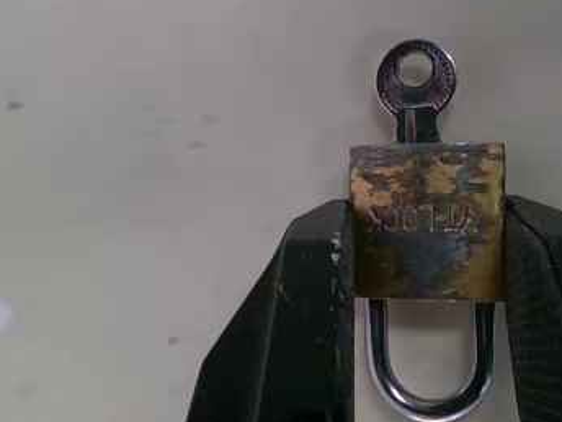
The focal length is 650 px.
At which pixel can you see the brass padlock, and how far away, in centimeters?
[428, 218], 9.2 centimeters

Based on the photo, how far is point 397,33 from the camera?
109 mm

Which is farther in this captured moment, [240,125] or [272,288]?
[240,125]

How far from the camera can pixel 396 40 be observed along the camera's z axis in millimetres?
109

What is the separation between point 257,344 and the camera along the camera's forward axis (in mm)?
71

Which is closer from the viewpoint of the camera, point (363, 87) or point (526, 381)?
point (526, 381)

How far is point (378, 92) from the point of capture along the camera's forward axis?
0.106 meters

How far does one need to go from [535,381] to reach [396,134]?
0.152ft

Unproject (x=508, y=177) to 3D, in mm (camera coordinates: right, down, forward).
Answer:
(38, -6, 104)

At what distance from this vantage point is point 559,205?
102 mm

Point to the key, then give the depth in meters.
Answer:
(415, 84), 0.108 meters

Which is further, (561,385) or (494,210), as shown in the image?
(494,210)

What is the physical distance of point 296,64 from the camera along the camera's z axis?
11.3 centimetres

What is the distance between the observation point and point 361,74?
0.110 meters

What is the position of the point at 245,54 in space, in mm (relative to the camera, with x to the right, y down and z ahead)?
(-6, -28, 115)

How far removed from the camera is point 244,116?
0.375 ft

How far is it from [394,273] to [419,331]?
0.015m

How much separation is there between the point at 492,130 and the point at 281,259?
0.159 feet

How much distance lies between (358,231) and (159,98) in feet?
0.152
